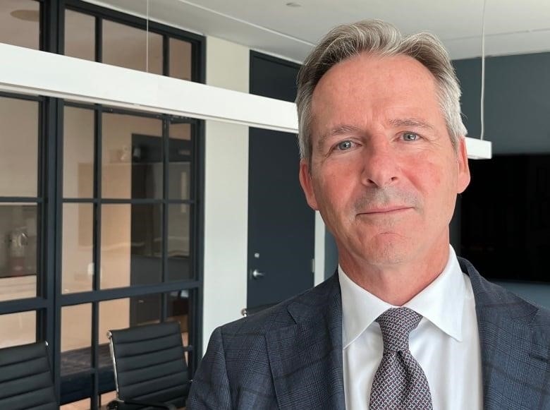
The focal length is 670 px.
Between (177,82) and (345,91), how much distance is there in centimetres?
174

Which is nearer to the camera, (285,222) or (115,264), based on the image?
(115,264)

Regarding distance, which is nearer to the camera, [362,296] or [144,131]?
[362,296]

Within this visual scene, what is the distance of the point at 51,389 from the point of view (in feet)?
12.0

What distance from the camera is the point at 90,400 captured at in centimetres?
498

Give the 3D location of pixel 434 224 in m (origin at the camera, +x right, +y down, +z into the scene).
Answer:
(0.22, 0.03, 0.93)

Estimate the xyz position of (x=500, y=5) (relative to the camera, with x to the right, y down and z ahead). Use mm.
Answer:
(1645, -1457, 4898)

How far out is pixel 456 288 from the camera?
1.00 meters

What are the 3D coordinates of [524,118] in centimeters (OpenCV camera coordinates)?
(242, -84, 652)

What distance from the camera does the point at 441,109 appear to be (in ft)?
3.31

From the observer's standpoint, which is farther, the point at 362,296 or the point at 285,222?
the point at 285,222

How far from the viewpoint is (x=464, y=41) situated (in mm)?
6117

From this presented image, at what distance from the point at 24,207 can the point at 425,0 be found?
3.13m

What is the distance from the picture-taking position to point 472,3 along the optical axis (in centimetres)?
485

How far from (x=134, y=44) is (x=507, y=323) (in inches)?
181

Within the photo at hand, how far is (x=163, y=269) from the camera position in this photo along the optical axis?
546 centimetres

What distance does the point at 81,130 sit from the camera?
189 inches

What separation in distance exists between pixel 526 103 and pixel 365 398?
611 cm

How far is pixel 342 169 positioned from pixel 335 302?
219mm

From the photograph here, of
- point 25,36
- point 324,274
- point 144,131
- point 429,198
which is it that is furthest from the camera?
point 324,274

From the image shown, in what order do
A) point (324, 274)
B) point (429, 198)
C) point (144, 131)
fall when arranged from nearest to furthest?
point (429, 198) < point (144, 131) < point (324, 274)

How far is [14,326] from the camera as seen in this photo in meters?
4.45

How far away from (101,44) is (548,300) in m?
4.70
